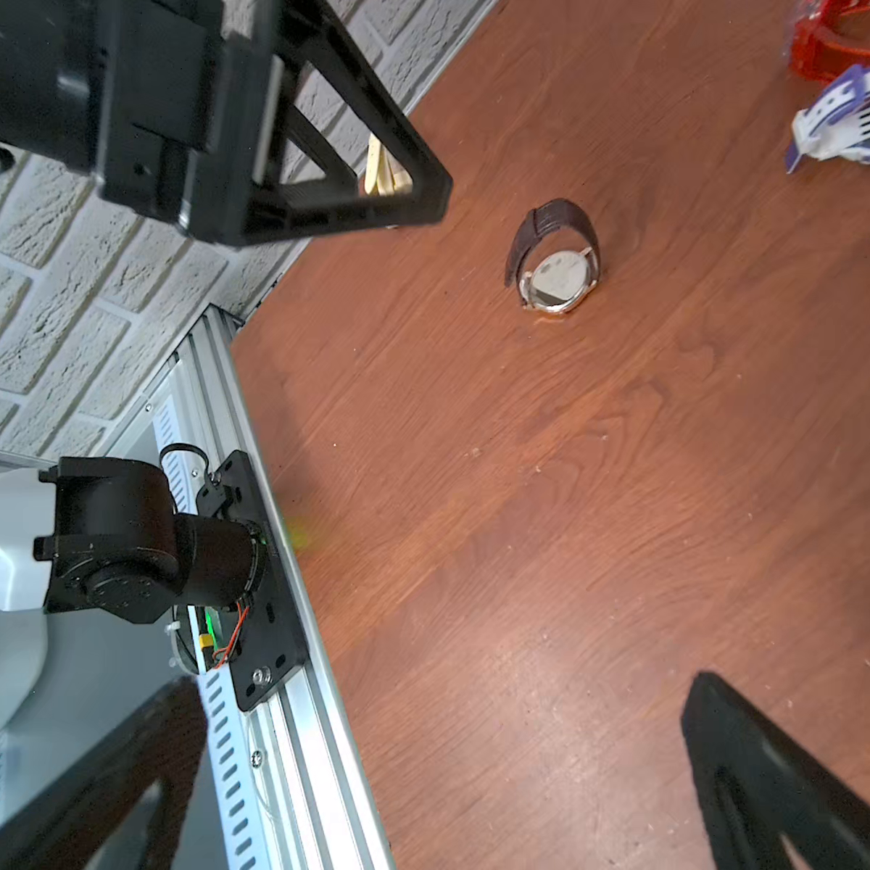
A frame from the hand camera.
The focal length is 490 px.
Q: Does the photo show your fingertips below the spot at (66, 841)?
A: No.
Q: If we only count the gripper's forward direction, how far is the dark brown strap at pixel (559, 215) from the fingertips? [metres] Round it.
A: Around 0.22 metres to go.
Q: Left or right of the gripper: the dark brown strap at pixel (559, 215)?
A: It's right for the dark brown strap at pixel (559, 215).
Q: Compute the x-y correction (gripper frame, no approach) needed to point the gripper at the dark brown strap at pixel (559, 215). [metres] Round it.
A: In the gripper's frame, pointing the fingers straight at the dark brown strap at pixel (559, 215) calls for a shift of 0.06 metres to the right and 0.07 metres up.
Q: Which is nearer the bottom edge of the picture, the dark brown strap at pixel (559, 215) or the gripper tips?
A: The gripper tips are nearer the bottom of the picture than the dark brown strap at pixel (559, 215).
